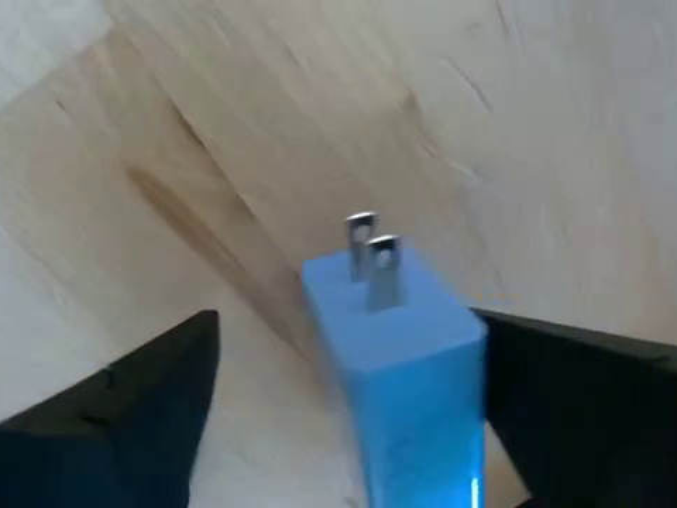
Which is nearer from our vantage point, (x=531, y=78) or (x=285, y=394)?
(x=531, y=78)

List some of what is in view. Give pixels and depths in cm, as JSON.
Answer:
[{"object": "blue plug", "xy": [399, 352], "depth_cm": 8.0}]

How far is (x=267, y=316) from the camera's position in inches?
4.82

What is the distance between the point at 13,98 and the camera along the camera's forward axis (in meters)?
0.087

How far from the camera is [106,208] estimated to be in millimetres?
100

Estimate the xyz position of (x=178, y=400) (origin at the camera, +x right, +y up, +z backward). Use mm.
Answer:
(-28, -26, -78)

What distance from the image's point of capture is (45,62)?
3.39 inches

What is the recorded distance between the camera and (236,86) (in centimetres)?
9.7

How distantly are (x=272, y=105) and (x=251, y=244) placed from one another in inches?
1.33

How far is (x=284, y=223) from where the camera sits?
0.370 ft

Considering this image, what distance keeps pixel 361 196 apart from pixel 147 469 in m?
0.076

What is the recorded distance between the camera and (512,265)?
0.447 feet

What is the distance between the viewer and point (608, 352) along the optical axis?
7.3cm

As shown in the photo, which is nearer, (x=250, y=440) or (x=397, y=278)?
(x=397, y=278)

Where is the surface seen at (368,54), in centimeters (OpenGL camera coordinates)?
(0.7, 4.4, -10.2)

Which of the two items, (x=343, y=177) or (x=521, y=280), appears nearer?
(x=343, y=177)

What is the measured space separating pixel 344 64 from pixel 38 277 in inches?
3.40

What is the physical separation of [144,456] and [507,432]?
0.065 metres
